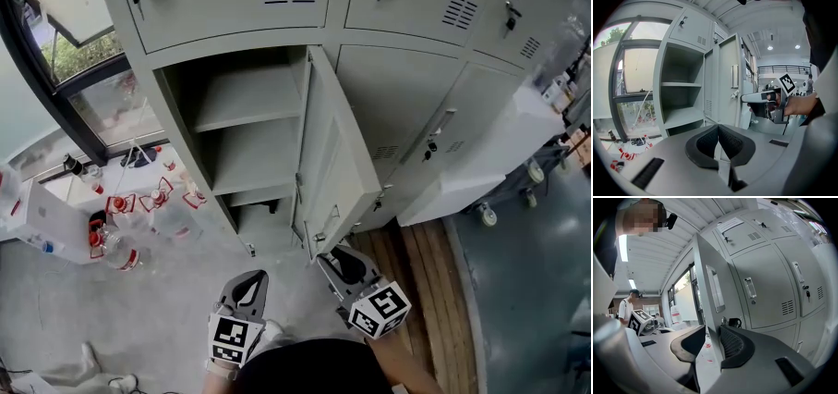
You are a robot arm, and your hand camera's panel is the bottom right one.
Query: The spot at [669, 323] — depth? Reply in plain English.
Result: In camera coordinates, the spot at [669, 323] has a depth of 2.52 m.
Query: Less than 1 m between the lens and the spot at [670, 317]? Answer yes or no.
Result: no
Query: Distance, the spot at [673, 287] to the spot at [759, 316]? Reply in plain English.
Result: Taking depth into account, the spot at [673, 287] and the spot at [759, 316] are 3.28 m apart.
Query: I wonder if the spot at [759, 316] is further away from the camera than the spot at [673, 287]. Answer yes or no.
Result: no
Query: how far between the spot at [670, 317] and the spot at [669, 323]
Reply in plain English.
Result: Measured in 3D, the distance from the spot at [670, 317] to the spot at [669, 323] is 0.33 m.
Query: Work out how far the spot at [745, 303] is from the camera's viewpoint. Reply in plain English.
Result: The spot at [745, 303] is at a depth of 0.28 m.
Query: Tell me the distance between the camera and the spot at [697, 320]. Reply in plain English.
Result: In this image, the depth of the spot at [697, 320] is roughly 1.75 m.
Query: Depth of the spot at [745, 314] from the viewer? Reply in plain English.
Result: The picture puts the spot at [745, 314] at a depth of 0.28 m.
